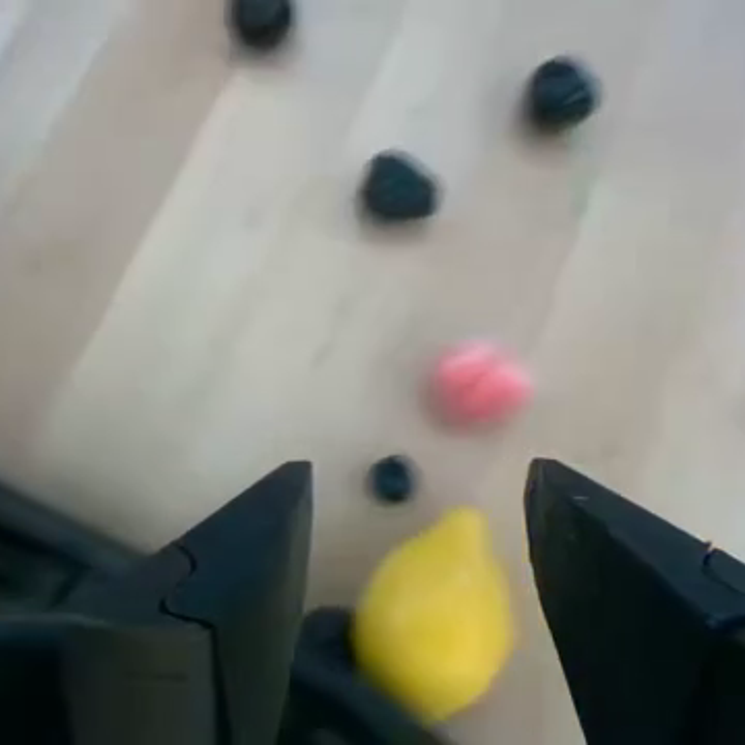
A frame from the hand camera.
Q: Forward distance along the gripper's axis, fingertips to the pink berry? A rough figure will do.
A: Approx. 4 in.
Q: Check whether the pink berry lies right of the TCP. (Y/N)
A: Y
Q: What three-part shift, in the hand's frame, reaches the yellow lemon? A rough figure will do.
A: Looks like 0 in to the right, 3 in down and 2 in forward.
